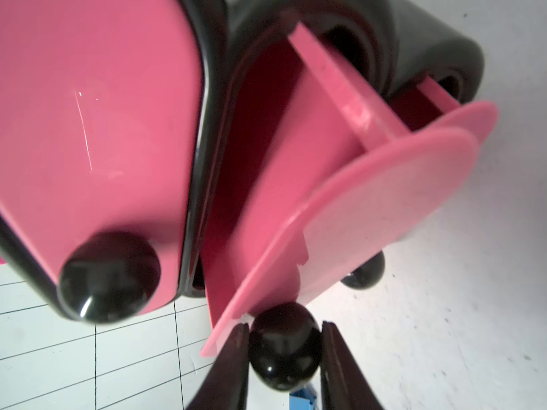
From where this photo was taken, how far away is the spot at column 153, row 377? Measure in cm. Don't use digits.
fifty-six centimetres
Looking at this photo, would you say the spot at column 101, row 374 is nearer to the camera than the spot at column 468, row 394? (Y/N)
N
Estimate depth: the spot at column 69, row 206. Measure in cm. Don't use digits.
seven centimetres
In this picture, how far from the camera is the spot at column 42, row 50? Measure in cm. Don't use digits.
five centimetres
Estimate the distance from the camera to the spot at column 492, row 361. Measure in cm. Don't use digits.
ten centimetres
